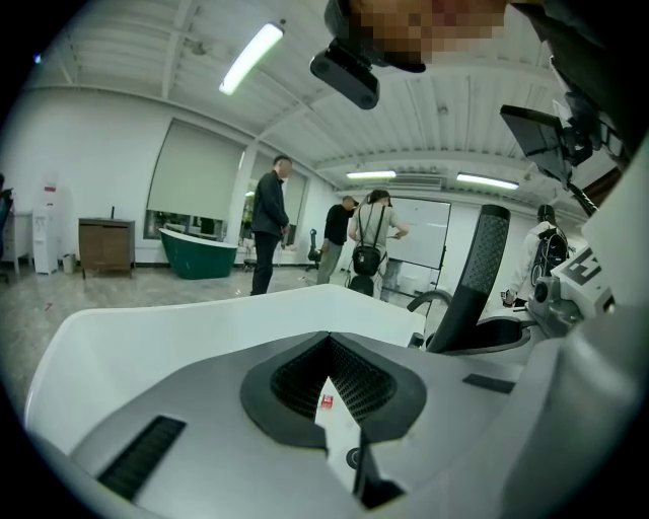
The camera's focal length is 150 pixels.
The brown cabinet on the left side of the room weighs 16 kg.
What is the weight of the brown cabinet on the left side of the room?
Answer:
16 kg.
Quick one: depth of the bathtub near (x=202, y=325)?
Answer:
Roughly 45 cm.
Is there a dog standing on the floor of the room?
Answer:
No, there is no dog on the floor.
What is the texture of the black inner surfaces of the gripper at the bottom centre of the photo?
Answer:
Ridged
Compute the norm of the vector from the bathtub near (x=202, y=325) to the surface at (x=228, y=225).
Answer:
Roughly 279 cm.
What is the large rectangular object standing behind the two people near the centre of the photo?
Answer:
A whiteboard.
